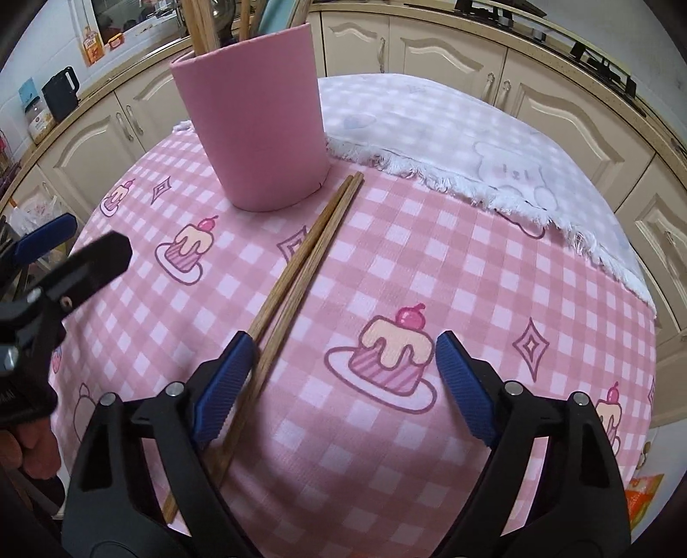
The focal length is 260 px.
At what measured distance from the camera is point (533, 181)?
0.172 m

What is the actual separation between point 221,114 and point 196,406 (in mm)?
124

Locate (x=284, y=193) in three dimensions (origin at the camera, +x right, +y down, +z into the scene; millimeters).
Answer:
(-38, -44, 160)

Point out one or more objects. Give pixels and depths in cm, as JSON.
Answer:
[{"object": "chopsticks", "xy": [301, 266], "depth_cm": 14.3}, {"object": "cup", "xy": [253, 116], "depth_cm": 11.0}, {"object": "cloth", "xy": [429, 266], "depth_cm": 14.1}]

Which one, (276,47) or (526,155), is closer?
(276,47)

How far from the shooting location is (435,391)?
0.107 m

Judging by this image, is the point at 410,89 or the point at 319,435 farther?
the point at 410,89

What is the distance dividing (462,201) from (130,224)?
0.269 m

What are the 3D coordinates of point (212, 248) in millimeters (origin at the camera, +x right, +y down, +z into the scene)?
(-86, -10, 155)

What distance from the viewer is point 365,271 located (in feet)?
0.464

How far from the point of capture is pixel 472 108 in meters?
0.235

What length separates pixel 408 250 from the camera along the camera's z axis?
14.7cm

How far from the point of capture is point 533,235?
0.148 m

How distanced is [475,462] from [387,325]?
8.4 centimetres

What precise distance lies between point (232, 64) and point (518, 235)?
189mm

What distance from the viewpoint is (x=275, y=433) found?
10.0 centimetres

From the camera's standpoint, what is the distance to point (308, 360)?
4.66 inches

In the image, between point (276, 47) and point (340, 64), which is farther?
point (340, 64)
